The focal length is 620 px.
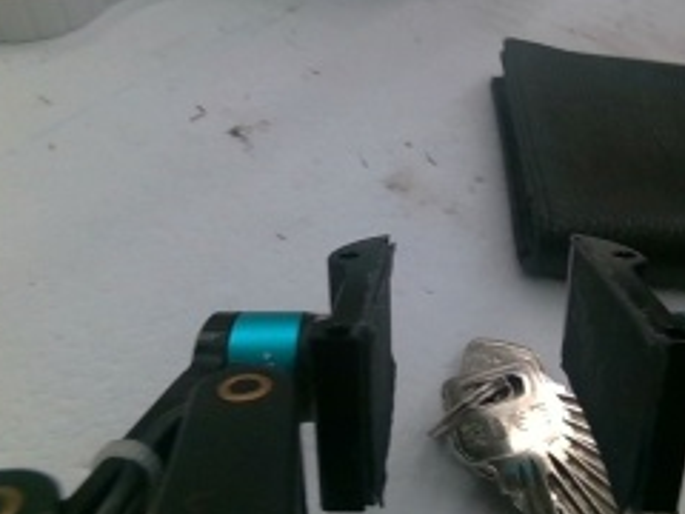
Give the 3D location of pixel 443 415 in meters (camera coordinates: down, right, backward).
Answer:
(0.036, 0.023, -0.137)

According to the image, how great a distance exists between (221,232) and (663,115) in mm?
138

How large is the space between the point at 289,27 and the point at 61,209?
11.1 centimetres

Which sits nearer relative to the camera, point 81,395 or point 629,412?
point 629,412

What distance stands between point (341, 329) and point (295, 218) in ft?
0.325

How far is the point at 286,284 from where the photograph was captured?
159 mm

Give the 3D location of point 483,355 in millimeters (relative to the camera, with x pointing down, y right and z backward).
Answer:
(24, 34, -147)

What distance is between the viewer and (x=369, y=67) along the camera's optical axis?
8.81 inches

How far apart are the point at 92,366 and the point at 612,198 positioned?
133 mm

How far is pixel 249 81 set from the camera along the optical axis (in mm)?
213

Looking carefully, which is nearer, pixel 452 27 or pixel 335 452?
pixel 335 452

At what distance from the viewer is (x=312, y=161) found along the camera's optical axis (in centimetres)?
18.9

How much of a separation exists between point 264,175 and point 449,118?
0.218 ft

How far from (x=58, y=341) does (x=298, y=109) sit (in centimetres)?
10.1

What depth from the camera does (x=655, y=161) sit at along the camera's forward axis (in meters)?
0.169

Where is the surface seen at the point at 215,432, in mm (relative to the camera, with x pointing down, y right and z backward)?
(18, -13, -65)

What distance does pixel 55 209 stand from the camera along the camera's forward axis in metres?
0.172

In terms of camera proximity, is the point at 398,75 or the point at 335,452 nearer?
the point at 335,452

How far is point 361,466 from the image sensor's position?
0.080 m

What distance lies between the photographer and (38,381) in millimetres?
140

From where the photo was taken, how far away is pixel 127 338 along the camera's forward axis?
0.484 feet

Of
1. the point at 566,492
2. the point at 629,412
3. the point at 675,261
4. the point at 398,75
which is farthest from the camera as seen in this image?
the point at 398,75

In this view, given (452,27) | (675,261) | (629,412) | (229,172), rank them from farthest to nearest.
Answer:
1. (452,27)
2. (229,172)
3. (675,261)
4. (629,412)
